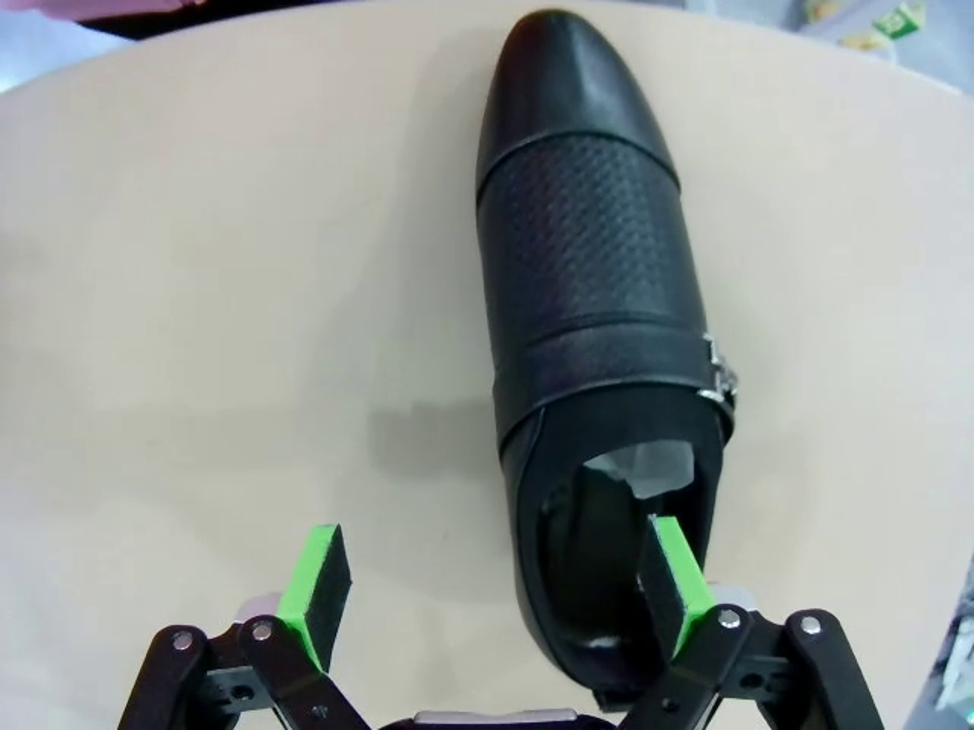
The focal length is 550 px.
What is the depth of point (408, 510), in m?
0.252
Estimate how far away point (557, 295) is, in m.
0.170
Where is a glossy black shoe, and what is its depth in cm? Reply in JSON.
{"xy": [614, 387], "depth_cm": 15.3}
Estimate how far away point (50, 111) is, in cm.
21.1
